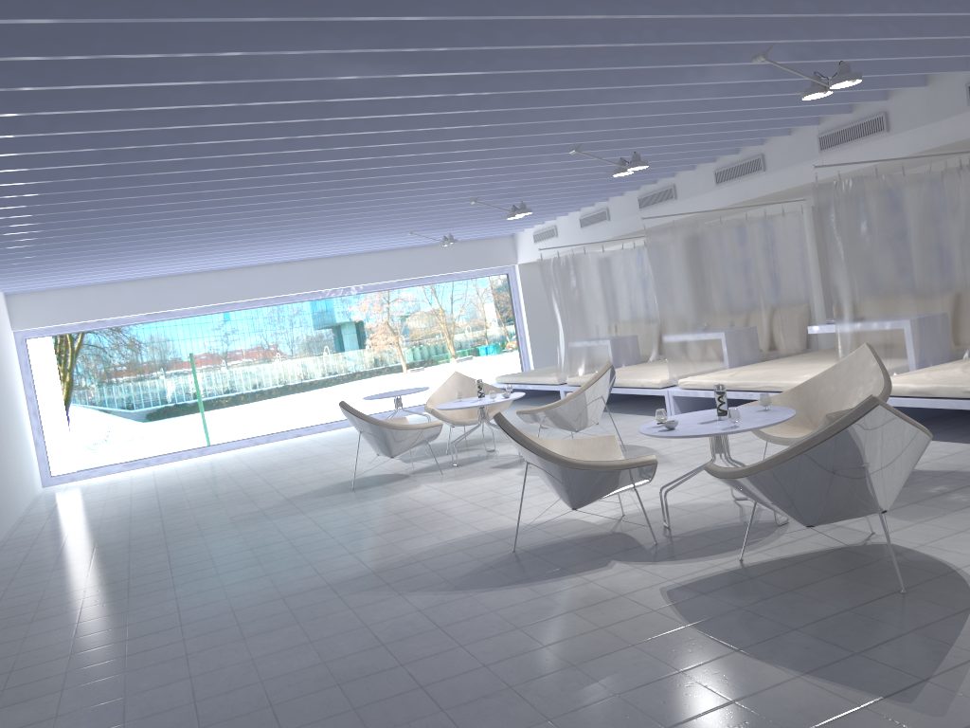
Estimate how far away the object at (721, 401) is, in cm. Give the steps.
Edges: (717, 383), (721, 419)
Actual size ~ 19.4 cm
Size in pixels = sqrt((721 - 717)**2 + (419 - 383)**2) = 36 px
Focal length ~ 840 px
Depth = focal length * actual size / size in pixels = 840 * 19.4 / 36 = 452.7 cm
